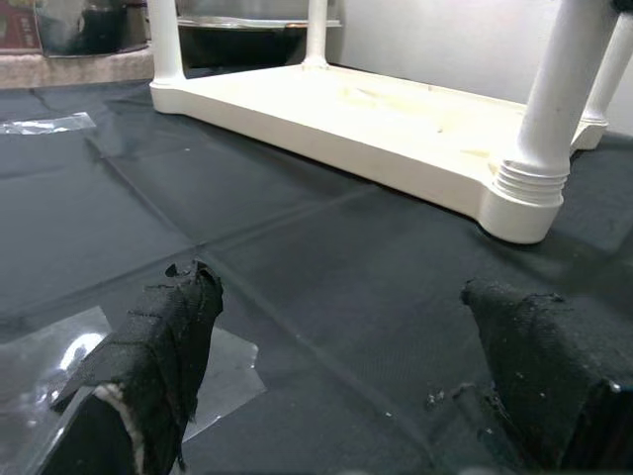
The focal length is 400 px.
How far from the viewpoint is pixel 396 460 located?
0.469ft

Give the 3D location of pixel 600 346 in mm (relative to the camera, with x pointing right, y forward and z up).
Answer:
(46, 66, -18)

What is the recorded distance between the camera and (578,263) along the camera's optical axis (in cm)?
25.6

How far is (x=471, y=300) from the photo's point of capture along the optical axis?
4.02 inches

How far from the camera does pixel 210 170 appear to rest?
0.335 m

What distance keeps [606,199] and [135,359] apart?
390 millimetres

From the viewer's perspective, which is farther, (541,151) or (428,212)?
(428,212)

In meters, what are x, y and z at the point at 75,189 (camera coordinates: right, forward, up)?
(-0.177, 0.294, 0.035)

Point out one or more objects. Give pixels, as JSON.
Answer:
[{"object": "clear plastic wrapper", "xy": [59, 360]}]

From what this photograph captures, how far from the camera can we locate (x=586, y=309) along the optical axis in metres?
0.220

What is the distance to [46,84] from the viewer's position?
0.674 meters

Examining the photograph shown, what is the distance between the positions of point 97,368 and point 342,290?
0.546 feet

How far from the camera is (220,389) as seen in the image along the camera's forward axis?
0.162 metres

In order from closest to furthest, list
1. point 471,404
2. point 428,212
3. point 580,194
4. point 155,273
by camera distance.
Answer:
point 471,404 → point 155,273 → point 428,212 → point 580,194

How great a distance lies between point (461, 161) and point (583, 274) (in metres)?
0.148

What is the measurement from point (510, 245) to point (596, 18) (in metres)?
0.134

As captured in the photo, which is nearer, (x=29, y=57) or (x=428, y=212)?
(x=428, y=212)

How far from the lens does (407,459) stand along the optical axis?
0.471 ft
